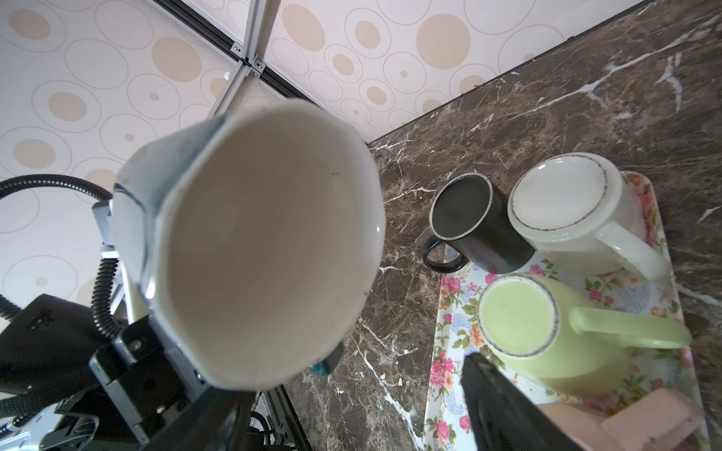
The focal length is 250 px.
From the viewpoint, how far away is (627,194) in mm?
192

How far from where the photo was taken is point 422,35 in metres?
0.49

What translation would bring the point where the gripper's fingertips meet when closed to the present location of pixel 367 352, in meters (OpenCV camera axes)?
(0.013, 0.163, 0.354)

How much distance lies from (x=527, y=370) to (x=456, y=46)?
1.710 feet

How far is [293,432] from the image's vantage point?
51.4 cm

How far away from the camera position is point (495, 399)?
0.07m

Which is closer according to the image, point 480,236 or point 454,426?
point 480,236

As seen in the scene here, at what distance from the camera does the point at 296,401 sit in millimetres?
570

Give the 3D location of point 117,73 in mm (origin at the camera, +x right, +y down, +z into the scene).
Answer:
(-567, -327, 589)

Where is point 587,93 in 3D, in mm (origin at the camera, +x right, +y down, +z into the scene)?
(288, -154, 319)

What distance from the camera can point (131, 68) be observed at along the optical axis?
602 millimetres

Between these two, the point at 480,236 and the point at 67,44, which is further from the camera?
the point at 67,44

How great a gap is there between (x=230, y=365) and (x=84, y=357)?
0.21 metres

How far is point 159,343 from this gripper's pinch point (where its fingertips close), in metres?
0.14

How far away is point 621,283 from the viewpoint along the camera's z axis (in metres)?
0.22

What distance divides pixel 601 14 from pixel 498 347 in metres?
0.47

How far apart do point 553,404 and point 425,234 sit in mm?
303

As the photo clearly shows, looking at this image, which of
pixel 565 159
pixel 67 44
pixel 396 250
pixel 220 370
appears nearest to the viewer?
pixel 220 370

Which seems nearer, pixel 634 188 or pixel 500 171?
pixel 634 188

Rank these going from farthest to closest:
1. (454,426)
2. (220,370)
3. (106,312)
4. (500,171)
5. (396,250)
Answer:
1. (396,250)
2. (500,171)
3. (454,426)
4. (106,312)
5. (220,370)

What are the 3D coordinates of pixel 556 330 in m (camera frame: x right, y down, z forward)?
(0.127, 0.064, 0.162)

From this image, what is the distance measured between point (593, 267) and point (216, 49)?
899mm

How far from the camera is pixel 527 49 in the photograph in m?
0.44

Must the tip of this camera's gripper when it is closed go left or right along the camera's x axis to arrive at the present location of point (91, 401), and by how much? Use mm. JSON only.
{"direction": "left", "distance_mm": 207}

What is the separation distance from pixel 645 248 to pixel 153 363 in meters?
0.33

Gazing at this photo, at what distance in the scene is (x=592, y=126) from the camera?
0.975 ft

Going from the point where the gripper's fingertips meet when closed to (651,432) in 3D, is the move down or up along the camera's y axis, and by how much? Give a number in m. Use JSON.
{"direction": "down", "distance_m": 0.055}
